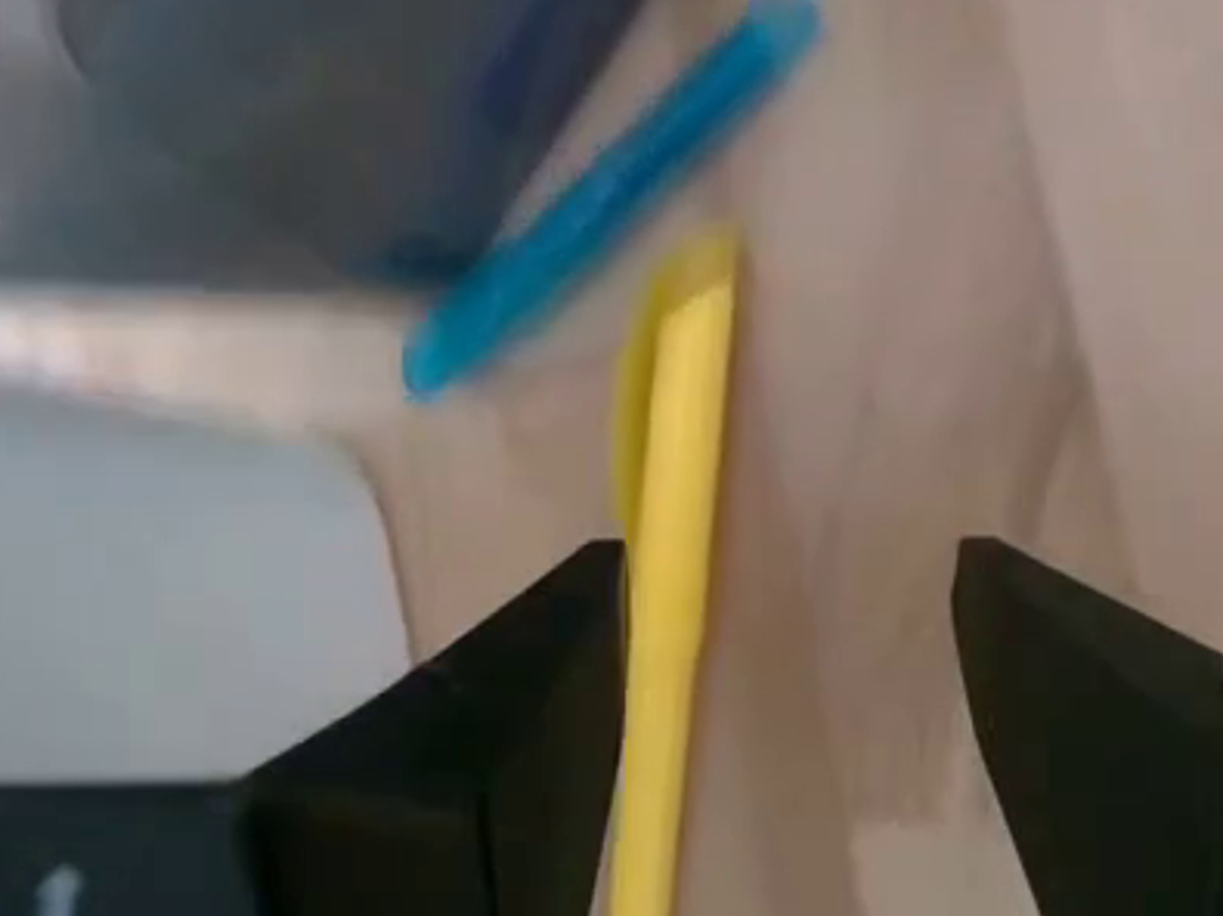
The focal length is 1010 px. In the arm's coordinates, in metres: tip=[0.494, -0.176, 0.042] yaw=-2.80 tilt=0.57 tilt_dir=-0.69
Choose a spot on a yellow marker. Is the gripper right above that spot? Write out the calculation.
Yellow marker: pixel (673, 564)
Going straight down, the gripper lands at: (867, 580)
Gap right in the image ≈ -0.028 m
Gap up in the image ≈ 0.002 m
Image right, in the arm's axes = (cos(yaw), sin(yaw)) = (cos(-2.80), sin(-2.80)) = (-0.942, -0.335)
Image up, in the arm's axes = (-sin(yaw), cos(yaw)) = (0.335, -0.942)
Move = gap right × image right + gap up × image up = -0.028 × (-0.942, -0.335) + 0.002 × (0.335, -0.942) = (0.027, 0.007) m
Target = tip + move = (0.494, -0.176) + (0.027, 0.007) = (0.521, -0.169) m
Length of the move = √(0.027² + 0.007²) = 0.028 m
Lined up (within 0.02 m)? 0.028 ≥ 0.02, so no
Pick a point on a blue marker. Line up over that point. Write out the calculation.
Blue marker: pixel (608, 193)
Going straight down, the gripper lands at: (867, 580)
Gap right in the image ≈ -0.038 m
Gap up in the image ≈ 0.060 m
Image right, in the arm's axes = (cos(yaw), sin(yaw)) = (cos(-2.80), sin(-2.80)) = (-0.942, -0.335)
Image up, in the arm's axes = (-sin(yaw), cos(yaw)) = (0.335, -0.942)
Move = gap right × image right + gap up × image up = -0.038 × (-0.942, -0.335) + 0.060 × (0.335, -0.942) = (0.056, -0.044) m
Target = tip + move = (0.494, -0.176) + (0.056, -0.044) = (0.550, -0.220) m
Length of the move = √(0.056² + (-0.044)²) = 0.071 m
Already lined up (within 0.02 m)? 0.071 ≥ 0.02, so no
